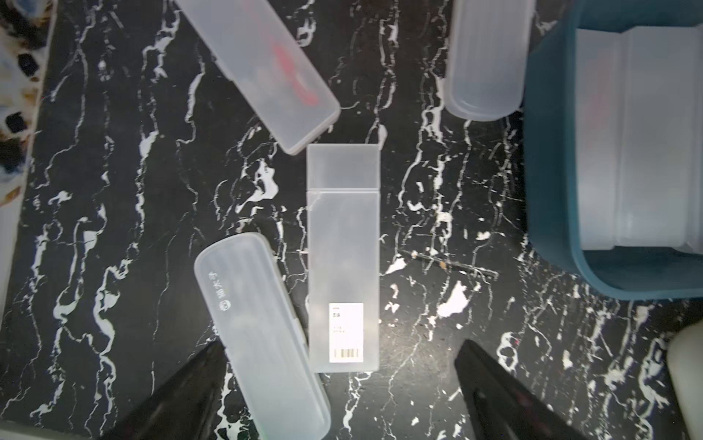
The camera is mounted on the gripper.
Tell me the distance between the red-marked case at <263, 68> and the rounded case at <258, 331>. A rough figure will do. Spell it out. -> twenty-four centimetres
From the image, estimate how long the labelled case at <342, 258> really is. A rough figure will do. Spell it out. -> twenty-one centimetres
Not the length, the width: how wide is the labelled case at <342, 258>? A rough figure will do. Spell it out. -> seven centimetres
